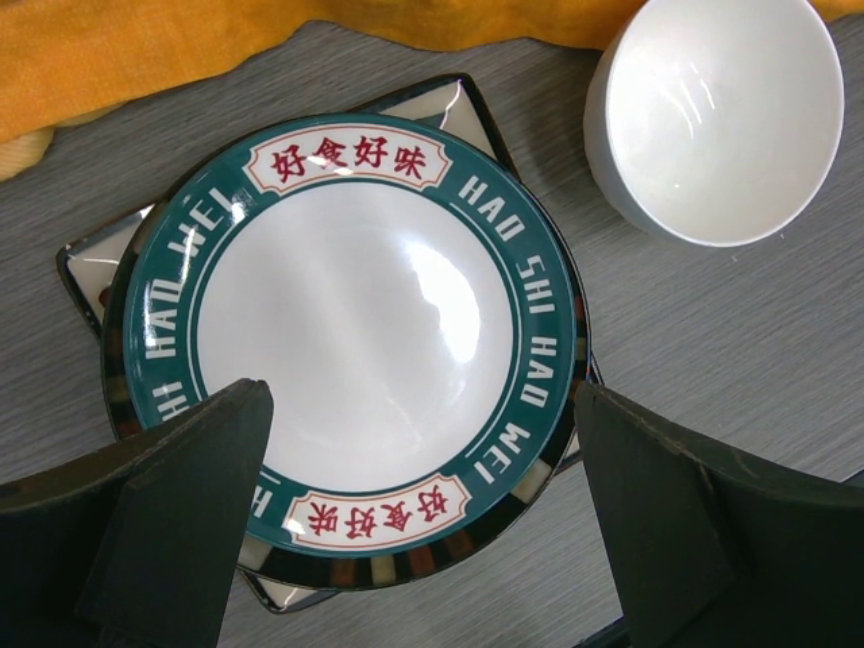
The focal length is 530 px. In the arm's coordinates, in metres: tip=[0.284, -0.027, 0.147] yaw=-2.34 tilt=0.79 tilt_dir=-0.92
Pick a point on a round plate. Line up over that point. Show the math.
Round plate: at (412, 505)
Spot straight below the gripper: (388, 343)
Gap right in the image ≈ 0.011 m
Gap up in the image ≈ -0.079 m
Image right, in the arm's axes = (cos(yaw), sin(yaw)) = (cos(-2.34), sin(-2.34)) = (-0.696, -0.718)
Image up, in the arm's axes = (-sin(yaw), cos(yaw)) = (0.718, -0.696)
Move = gap right * image right + gap up * image up = 0.011 * (-0.696, -0.718) + (-0.079) * (0.718, -0.696) = (-0.064, 0.047) m
Target = tip + move = (0.284, -0.027) + (-0.064, 0.047) = (0.220, 0.020) m
Length of the move = sqrt((-0.064)^2 + 0.047^2) = 0.079 m
Already lined up (within 0.02 m)? 0.079 >= 0.02, so no
